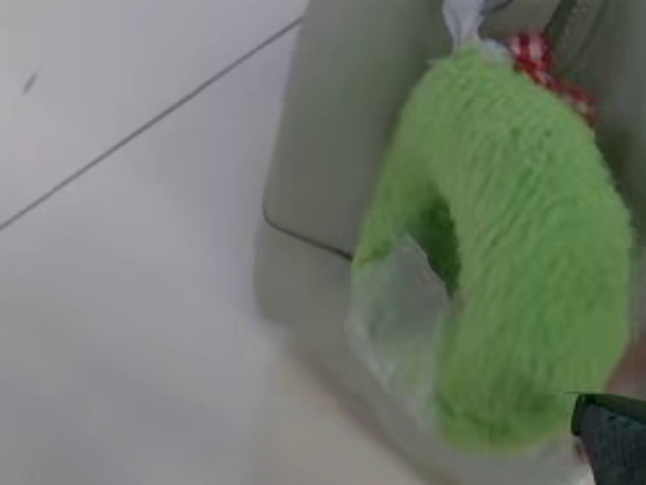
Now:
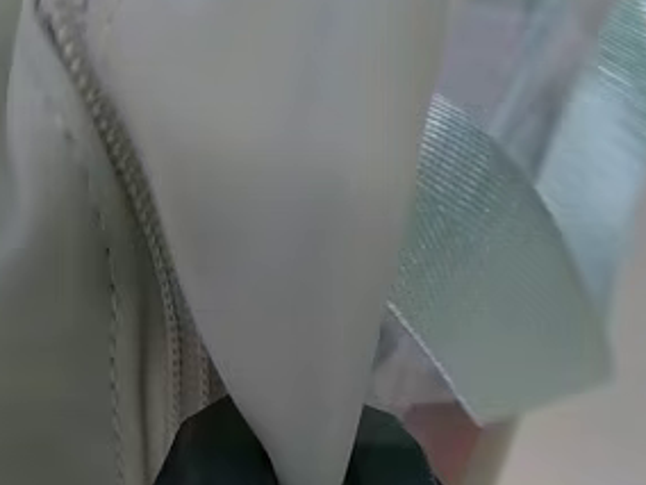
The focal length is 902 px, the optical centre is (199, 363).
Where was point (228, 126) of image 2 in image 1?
out of view
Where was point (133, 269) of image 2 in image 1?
[632, 7]
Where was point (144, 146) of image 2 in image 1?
out of view
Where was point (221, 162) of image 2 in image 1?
out of view
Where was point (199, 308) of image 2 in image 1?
out of view
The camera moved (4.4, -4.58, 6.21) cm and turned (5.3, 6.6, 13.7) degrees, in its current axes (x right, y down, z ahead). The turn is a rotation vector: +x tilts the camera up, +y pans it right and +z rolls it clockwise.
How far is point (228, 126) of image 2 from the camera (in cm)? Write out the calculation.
In image 1: out of view, so can't triangulate
Depth ≈ 7.5 cm
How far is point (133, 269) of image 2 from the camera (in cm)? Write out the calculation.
In image 1: (632, 7)
Lens distortion: too large to triangulate
Depth ≈ 8.8 cm
